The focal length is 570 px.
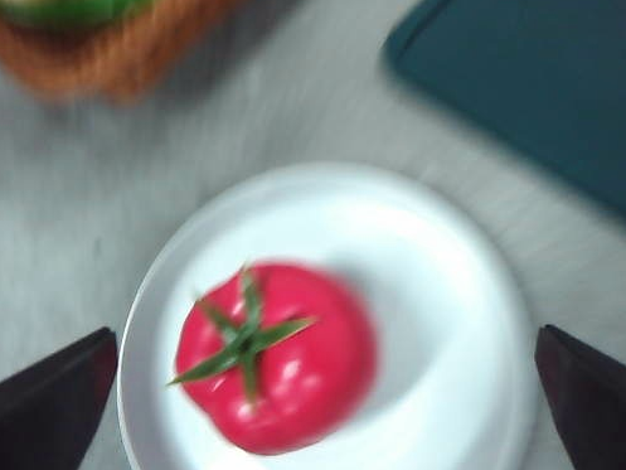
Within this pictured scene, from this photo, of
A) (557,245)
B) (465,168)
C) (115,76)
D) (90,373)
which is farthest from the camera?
(115,76)

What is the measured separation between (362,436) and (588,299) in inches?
4.69

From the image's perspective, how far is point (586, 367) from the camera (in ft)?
0.332

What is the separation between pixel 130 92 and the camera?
1.116 ft

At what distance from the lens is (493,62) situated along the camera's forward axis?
0.305 meters

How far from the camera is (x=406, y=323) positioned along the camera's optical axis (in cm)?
26.4

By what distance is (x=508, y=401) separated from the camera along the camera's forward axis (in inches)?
9.33

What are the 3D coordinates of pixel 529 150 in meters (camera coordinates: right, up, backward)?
(0.108, 0.042, -0.281)

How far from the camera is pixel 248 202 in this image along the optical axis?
0.293 metres

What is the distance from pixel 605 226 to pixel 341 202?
12.6cm

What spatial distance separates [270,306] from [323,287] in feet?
0.074

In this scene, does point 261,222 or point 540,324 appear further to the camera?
point 261,222

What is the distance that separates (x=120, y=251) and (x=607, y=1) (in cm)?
30.1

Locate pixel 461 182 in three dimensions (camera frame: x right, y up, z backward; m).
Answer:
(0.076, 0.027, -0.289)

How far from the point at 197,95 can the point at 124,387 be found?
0.173m

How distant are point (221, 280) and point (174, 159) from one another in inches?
3.30

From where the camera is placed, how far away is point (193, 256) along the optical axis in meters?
0.293

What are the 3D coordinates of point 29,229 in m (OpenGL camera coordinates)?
(-0.162, 0.003, -0.331)

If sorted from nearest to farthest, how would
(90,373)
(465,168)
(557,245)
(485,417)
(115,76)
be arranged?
(90,373) < (485,417) < (557,245) < (465,168) < (115,76)

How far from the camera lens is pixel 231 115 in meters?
0.332

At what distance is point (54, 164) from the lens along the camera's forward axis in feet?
1.132

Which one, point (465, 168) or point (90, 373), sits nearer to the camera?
point (90, 373)

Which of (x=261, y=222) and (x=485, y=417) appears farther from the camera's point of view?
(x=261, y=222)
